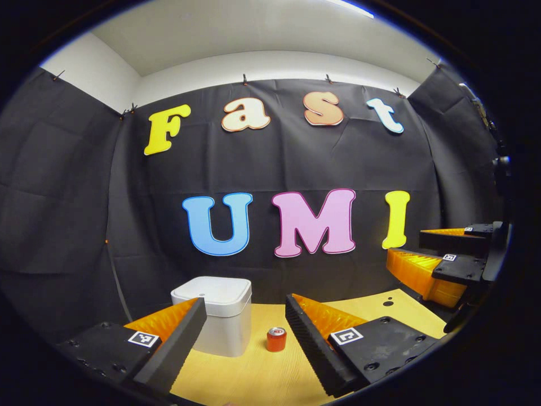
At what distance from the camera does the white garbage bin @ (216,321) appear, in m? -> about 0.369 m
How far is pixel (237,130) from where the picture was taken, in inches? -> about 31.1 in
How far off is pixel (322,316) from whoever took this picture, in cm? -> about 10.1 cm
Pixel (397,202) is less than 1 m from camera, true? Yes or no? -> yes
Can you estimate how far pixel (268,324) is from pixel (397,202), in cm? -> about 85.0 cm
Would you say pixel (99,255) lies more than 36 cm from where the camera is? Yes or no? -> yes
